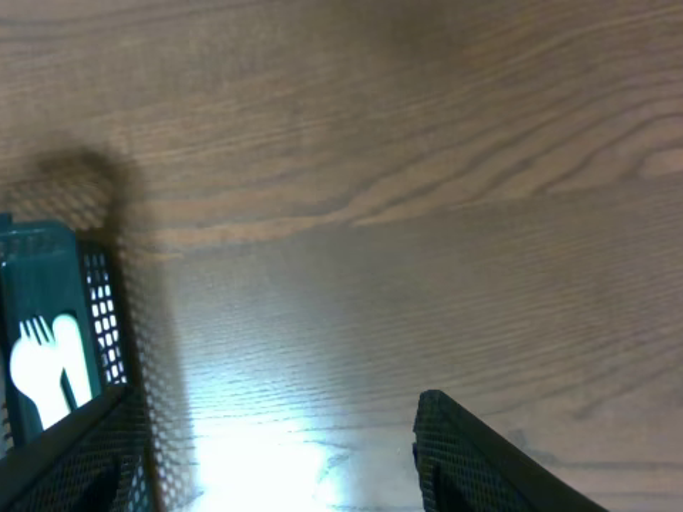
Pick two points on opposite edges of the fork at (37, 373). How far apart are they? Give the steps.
True size ≈ 4.3 cm
Edge pixels: (14, 380), (63, 367)
Size in pixels = √((63 − 14)² + (380 − 367)²) = 51 px
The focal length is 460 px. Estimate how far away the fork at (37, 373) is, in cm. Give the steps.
Distance = focal length × true size ÷ size in pixels = 460 × 4.3 ÷ 51 = 38.8 cm
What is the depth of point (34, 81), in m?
0.392
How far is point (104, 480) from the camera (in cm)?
8.1
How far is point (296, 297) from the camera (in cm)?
37.6
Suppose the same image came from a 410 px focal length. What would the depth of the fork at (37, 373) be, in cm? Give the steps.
Distance = focal length × true size ÷ size in pixels = 410 × 4.3 ÷ 51 = 34.6 cm
